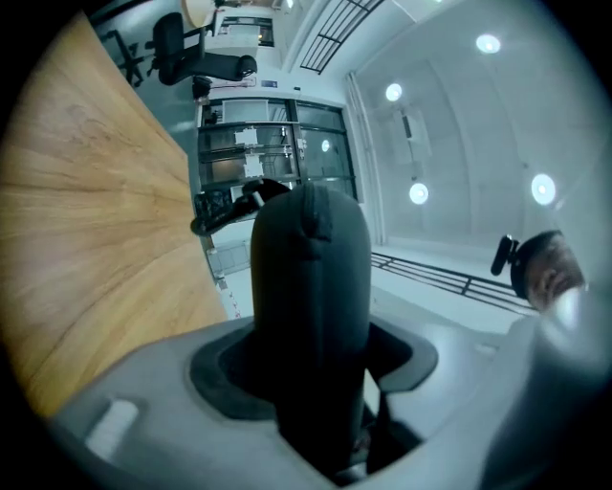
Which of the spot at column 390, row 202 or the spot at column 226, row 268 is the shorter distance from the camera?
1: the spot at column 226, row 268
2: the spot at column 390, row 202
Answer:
1: the spot at column 226, row 268
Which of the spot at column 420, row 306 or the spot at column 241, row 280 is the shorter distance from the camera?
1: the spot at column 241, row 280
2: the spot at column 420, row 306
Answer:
2: the spot at column 420, row 306
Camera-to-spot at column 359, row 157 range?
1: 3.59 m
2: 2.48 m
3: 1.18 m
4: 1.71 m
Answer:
1: 3.59 m
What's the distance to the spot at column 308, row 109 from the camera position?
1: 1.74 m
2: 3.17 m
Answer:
2: 3.17 m
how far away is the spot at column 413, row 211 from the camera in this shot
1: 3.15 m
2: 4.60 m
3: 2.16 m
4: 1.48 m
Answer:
1: 3.15 m
